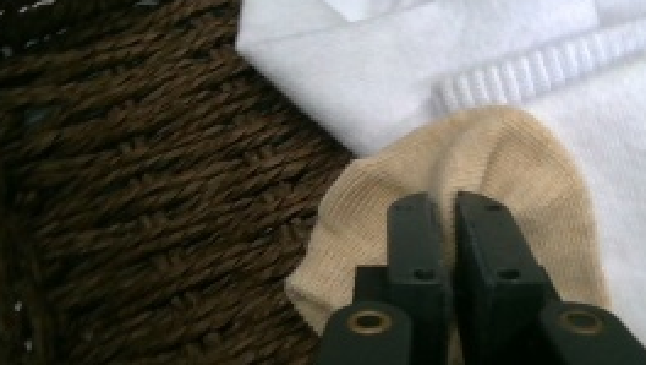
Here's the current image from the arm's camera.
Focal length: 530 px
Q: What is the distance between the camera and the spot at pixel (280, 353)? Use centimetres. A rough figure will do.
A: Roughly 13 centimetres from the viewpoint.
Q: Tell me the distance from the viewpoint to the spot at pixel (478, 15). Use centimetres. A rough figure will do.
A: Estimated at 13 centimetres.
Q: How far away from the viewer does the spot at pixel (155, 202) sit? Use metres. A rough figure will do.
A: Its depth is about 0.14 metres.
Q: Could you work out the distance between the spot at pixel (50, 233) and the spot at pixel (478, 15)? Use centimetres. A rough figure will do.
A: Approximately 12 centimetres.
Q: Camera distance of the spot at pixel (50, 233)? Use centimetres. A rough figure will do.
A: Maybe 14 centimetres.
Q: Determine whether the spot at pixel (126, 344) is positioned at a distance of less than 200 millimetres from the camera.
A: Yes.
